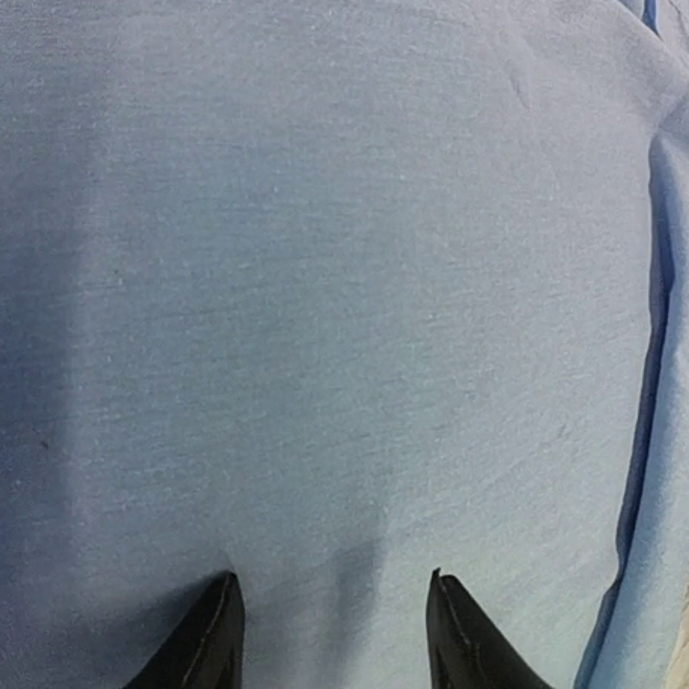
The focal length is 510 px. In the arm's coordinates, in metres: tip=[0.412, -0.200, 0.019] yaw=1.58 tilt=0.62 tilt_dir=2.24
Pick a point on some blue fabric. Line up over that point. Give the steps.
Blue fabric: pixel (325, 283)
Going straight down, the gripper lands at: (311, 579)
Offset right in the image ≈ 0.006 m
Offset up in the image ≈ 0.063 m
Image right, in the arm's axes = (cos(yaw), sin(yaw)) = (cos(1.58), sin(1.58)) = (-0.009, 1.000)
Image up, in the arm's axes = (-sin(yaw), cos(yaw)) = (-1.000, -0.009)
Move = offset right × image right + offset up × image up = 0.006 × (-0.009, 1.000) + 0.063 × (-1.000, -0.009) = (-0.063, 0.005) m
Target = tip + move = (0.412, -0.200) + (-0.063, 0.005) = (0.349, -0.195) m
Distance to move = √((-0.063)² + 0.005²) = 0.063 m
Lined up before the move (within 0.02 m)? 0.063 ≥ 0.02, so no
